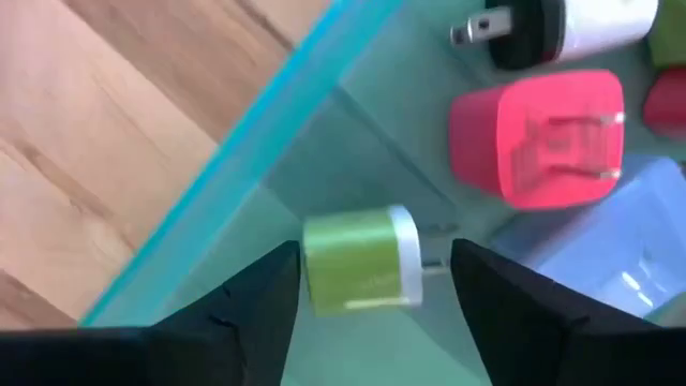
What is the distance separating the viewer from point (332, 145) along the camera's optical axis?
12.4cm

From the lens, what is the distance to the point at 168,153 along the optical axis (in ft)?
0.410

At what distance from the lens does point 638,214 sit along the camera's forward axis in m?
0.109

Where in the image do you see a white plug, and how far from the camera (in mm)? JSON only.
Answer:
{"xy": [563, 26], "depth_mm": 92}

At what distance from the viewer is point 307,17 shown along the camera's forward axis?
0.389 ft

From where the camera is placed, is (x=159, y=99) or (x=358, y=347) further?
(x=358, y=347)

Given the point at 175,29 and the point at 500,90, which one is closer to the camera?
the point at 500,90

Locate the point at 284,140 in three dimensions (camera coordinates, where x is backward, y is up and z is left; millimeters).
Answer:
(-123, 18, 23)

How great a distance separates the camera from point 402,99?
0.402 ft

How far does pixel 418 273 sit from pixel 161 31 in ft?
0.382

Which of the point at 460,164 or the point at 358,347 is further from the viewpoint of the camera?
the point at 358,347

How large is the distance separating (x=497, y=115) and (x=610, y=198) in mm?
53

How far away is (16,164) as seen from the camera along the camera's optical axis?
0.402 ft

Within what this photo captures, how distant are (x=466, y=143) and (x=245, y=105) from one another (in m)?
0.076

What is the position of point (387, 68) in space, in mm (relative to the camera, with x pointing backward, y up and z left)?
(-121, 43, -13)

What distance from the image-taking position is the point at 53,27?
114mm

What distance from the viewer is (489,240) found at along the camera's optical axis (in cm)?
13.6

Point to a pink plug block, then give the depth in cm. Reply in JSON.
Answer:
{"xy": [540, 135], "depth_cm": 8.9}

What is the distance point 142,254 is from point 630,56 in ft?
0.637
